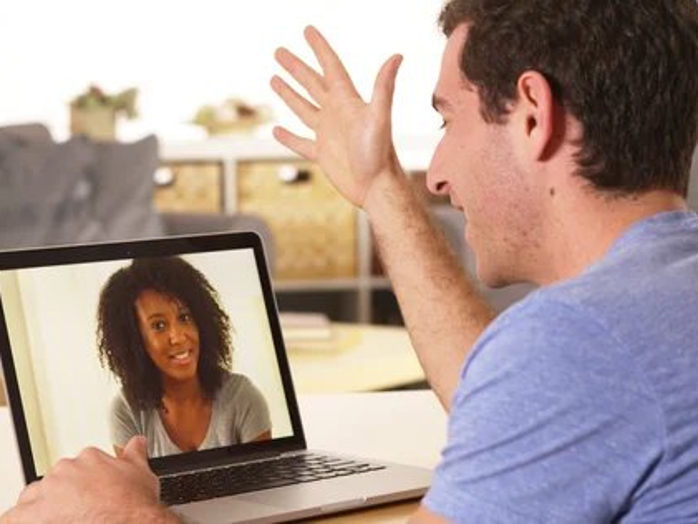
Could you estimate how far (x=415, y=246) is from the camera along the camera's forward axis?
4.09 ft

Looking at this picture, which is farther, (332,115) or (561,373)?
(332,115)

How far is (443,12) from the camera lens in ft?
3.75

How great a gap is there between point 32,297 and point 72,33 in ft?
13.4

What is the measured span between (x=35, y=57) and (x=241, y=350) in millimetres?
4037

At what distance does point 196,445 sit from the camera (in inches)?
48.1

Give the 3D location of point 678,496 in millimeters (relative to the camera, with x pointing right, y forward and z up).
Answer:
(189, 833, -134)

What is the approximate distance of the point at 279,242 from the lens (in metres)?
4.89

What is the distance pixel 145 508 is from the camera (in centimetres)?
101

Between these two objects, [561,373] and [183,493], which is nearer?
[561,373]

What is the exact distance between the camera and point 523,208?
3.43 feet

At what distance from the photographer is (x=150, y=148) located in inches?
170

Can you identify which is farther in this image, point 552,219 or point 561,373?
point 552,219

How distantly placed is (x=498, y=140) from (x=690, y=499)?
12.7 inches

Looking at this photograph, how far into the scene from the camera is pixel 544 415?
0.82 metres

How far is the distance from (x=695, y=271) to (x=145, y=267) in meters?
0.55

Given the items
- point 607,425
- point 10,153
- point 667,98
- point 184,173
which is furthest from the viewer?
point 184,173

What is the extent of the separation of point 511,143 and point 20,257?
46 cm

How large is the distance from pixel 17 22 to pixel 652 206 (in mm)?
4342

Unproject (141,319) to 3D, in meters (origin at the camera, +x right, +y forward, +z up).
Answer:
(-0.18, 1.24, -0.05)

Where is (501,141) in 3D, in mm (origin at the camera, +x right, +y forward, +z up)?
(110, 1049, 87)

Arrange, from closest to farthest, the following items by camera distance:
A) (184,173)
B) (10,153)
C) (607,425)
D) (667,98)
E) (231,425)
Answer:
1. (607,425)
2. (667,98)
3. (231,425)
4. (10,153)
5. (184,173)

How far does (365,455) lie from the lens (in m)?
1.32
